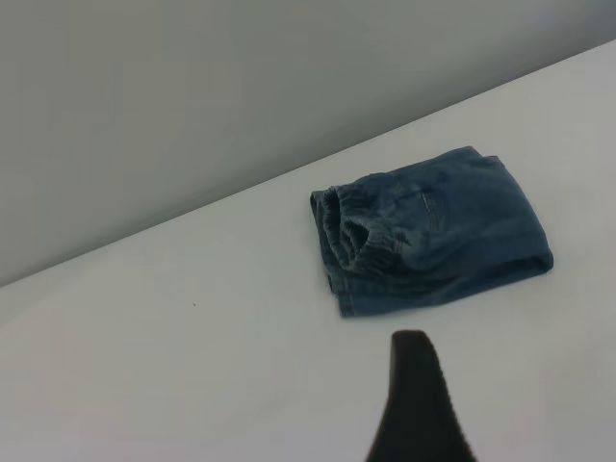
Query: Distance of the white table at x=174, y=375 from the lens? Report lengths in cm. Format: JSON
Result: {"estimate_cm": 62.7}
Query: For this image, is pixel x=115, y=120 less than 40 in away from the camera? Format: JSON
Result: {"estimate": true}
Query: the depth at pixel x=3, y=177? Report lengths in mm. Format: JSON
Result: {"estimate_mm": 675}
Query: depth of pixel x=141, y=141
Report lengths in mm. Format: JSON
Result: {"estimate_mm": 709}
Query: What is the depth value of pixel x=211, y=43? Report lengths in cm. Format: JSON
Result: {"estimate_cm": 64.9}
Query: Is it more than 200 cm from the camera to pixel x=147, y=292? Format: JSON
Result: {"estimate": false}
